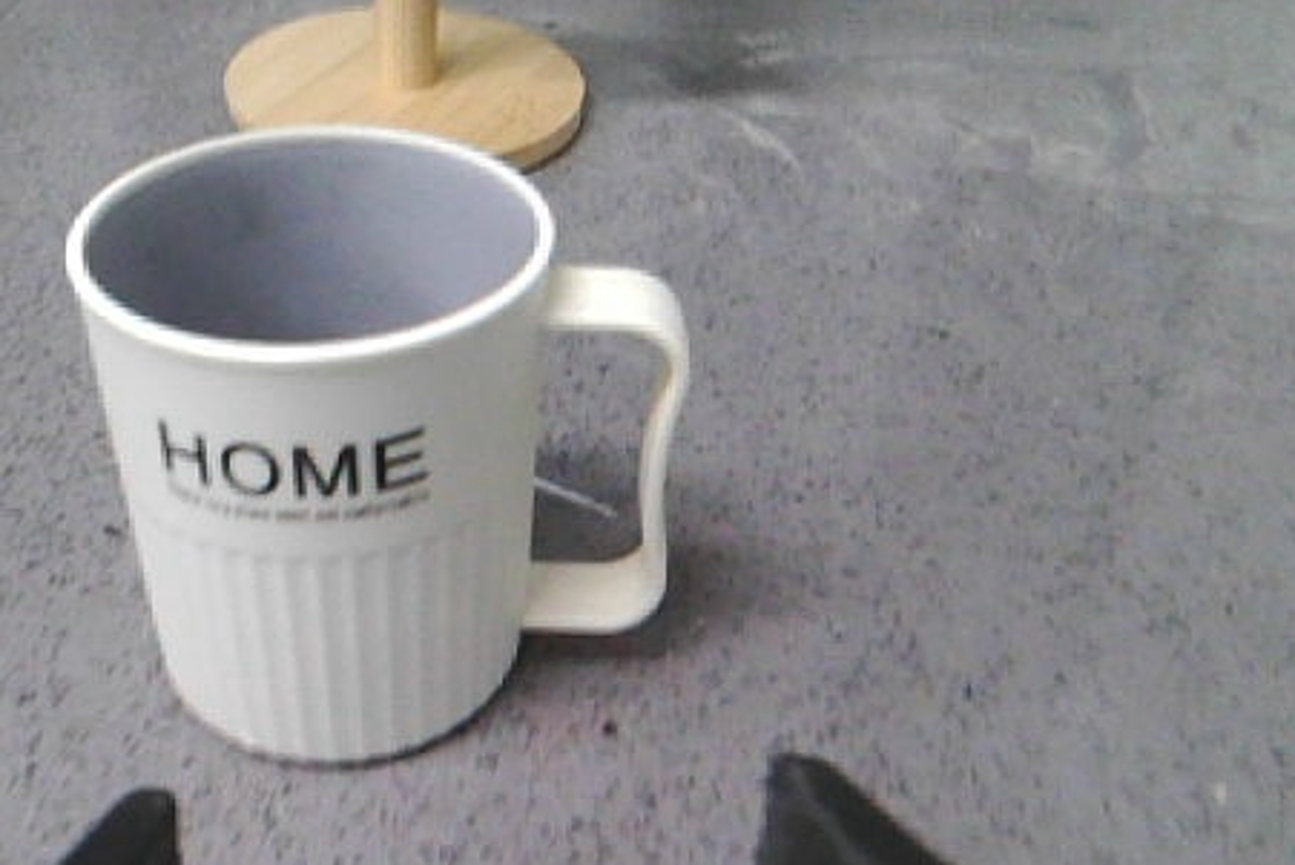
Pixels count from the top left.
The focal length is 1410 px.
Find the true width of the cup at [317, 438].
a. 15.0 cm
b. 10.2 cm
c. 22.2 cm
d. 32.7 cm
b.
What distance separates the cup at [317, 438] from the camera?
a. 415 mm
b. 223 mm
b.
